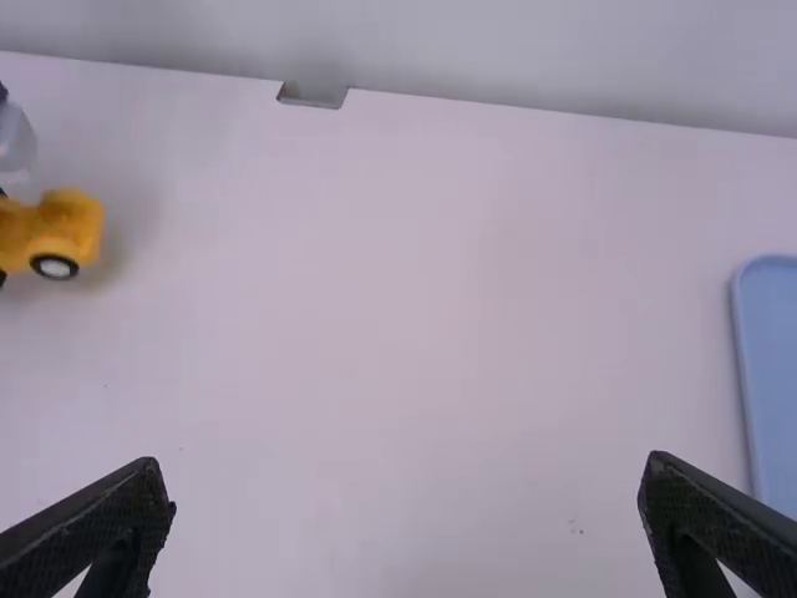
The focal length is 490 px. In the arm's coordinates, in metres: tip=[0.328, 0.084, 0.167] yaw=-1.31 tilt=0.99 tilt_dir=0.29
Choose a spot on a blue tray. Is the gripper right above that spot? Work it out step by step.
Blue tray: at (765, 285)
Spot straight below the gripper: (419, 553)
Gap right in the image ≈ 0.248 m
Gap up in the image ≈ 0.167 m
Image right, in the arm's axes = (cos(yaw), sin(yaw)) = (cos(-1.31), sin(-1.31)) = (0.258, -0.966)
Image up, in the arm's axes = (-sin(yaw), cos(yaw)) = (0.966, 0.258)
Move = gap right · image right + gap up · image up = 0.248 · (0.258, -0.966) + 0.167 · (0.966, 0.258) = (0.225, -0.196) m
New position = tip + move = (0.328, 0.084) + (0.225, -0.196) = (0.553, -0.112) m
Length of the move = √(0.225² + (-0.196)²) = 0.298 m
Lined up (within 0.02 m)? 0.298 ≥ 0.02, so no
